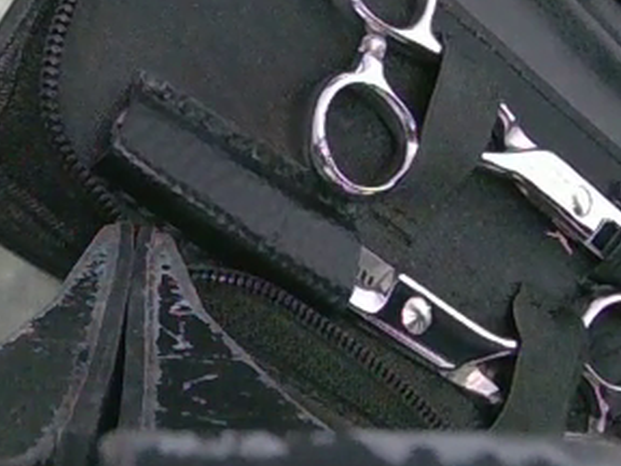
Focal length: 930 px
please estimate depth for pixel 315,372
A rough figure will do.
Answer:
7in
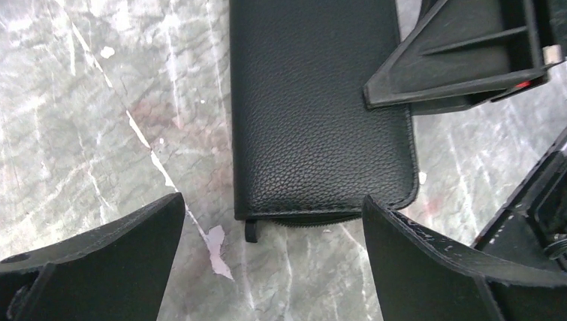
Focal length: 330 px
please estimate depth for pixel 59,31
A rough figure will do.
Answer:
7in
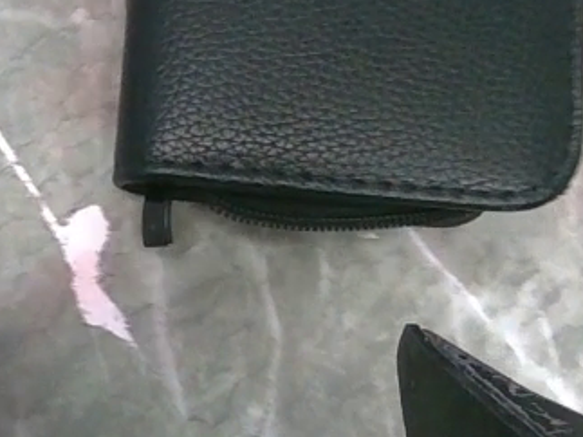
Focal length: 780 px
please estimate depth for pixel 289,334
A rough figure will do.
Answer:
8in
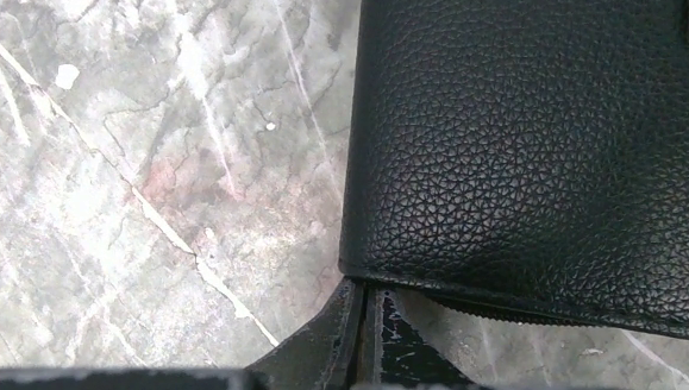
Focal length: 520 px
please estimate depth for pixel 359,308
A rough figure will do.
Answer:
4in
